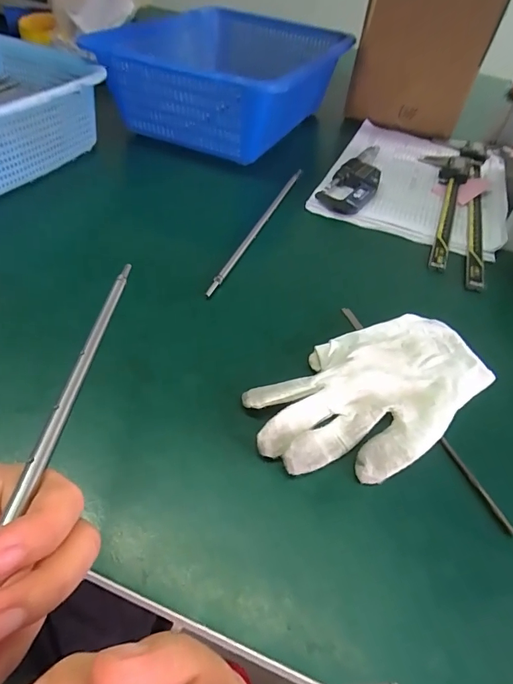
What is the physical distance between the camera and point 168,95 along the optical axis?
1.609 feet

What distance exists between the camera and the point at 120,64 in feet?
1.54

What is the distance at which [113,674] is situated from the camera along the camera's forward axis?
0.318 ft

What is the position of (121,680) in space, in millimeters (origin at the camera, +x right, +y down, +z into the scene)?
(-31, 79, 97)

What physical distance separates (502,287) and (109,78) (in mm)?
500

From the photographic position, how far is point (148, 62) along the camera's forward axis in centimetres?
45.2

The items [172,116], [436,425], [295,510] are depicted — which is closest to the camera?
[295,510]

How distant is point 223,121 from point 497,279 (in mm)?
350

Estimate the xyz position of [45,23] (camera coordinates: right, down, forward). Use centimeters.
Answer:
(-34.3, -51.6, 67.4)

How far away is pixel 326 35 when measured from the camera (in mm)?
641

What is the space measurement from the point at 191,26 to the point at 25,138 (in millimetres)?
345

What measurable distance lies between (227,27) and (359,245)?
0.41m

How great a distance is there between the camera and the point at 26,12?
27.54 inches

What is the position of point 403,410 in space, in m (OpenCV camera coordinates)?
(0.100, 0.047, 0.282)

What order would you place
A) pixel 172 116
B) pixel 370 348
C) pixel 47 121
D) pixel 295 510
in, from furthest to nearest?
1. pixel 172 116
2. pixel 47 121
3. pixel 370 348
4. pixel 295 510

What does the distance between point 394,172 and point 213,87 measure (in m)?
0.25

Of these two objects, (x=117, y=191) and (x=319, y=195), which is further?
(x=117, y=191)

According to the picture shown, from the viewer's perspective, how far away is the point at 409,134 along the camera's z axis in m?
0.64

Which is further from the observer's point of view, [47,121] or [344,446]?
[47,121]

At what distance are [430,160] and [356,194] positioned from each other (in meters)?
0.19

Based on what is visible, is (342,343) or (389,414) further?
(342,343)

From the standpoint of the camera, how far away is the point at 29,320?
0.48 meters

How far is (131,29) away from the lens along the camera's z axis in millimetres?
549
